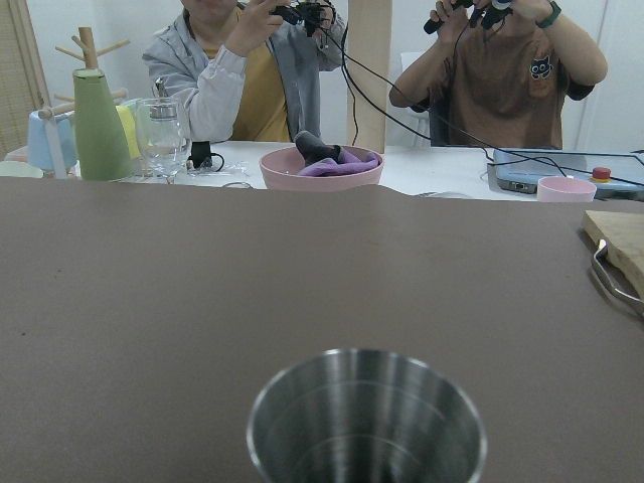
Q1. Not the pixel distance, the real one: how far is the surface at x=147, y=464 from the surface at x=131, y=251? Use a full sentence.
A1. A straight line from the surface at x=147, y=464 to the surface at x=131, y=251 would be 0.249 meters long.

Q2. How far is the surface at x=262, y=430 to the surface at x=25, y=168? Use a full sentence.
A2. In the real scene, the surface at x=262, y=430 and the surface at x=25, y=168 are separated by 0.875 meters, point to point.

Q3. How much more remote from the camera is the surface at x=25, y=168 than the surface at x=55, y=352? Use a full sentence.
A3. Seen from the camera, the surface at x=25, y=168 lies further off than the surface at x=55, y=352 by about 0.502 meters.

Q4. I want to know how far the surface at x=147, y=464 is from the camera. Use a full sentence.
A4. The camera sees the surface at x=147, y=464 at a depth of 0.222 meters.

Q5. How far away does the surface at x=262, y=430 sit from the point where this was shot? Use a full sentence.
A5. Relative to the camera, the surface at x=262, y=430 sits at a depth of 0.099 meters.

